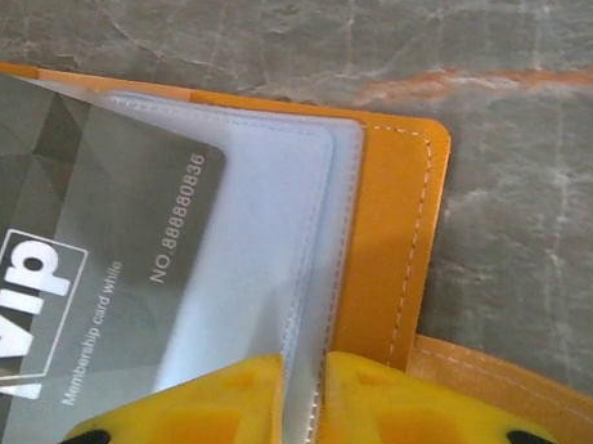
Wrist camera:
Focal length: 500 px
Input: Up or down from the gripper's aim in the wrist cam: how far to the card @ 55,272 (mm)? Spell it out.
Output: Up sixteen millimetres
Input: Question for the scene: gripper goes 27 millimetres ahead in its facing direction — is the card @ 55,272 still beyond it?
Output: Nope
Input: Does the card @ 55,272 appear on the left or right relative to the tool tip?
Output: Left
